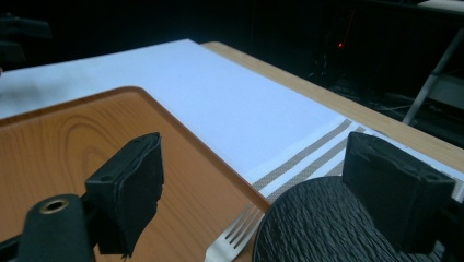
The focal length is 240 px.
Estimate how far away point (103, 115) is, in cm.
36.9
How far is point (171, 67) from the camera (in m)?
0.532
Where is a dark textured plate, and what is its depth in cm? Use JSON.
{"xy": [316, 226], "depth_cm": 21.7}
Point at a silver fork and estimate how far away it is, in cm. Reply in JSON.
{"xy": [228, 246], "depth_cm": 21.2}
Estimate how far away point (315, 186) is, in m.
0.243
